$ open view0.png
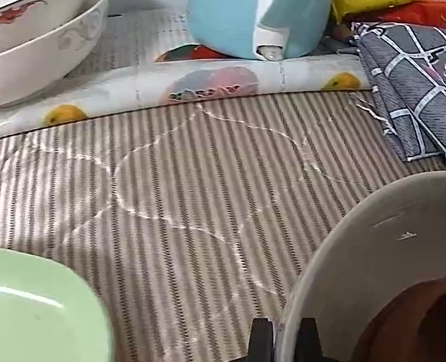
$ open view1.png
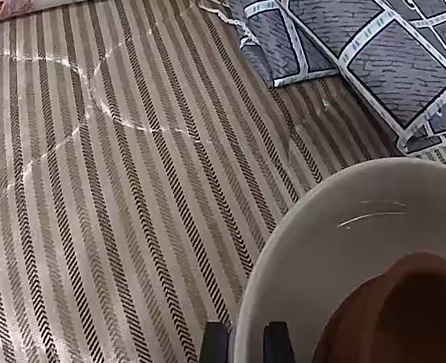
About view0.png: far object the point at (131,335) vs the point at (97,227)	point at (97,227)
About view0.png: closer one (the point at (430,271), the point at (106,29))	point at (430,271)
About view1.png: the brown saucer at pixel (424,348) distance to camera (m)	0.115
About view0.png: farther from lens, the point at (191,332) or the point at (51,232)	point at (51,232)
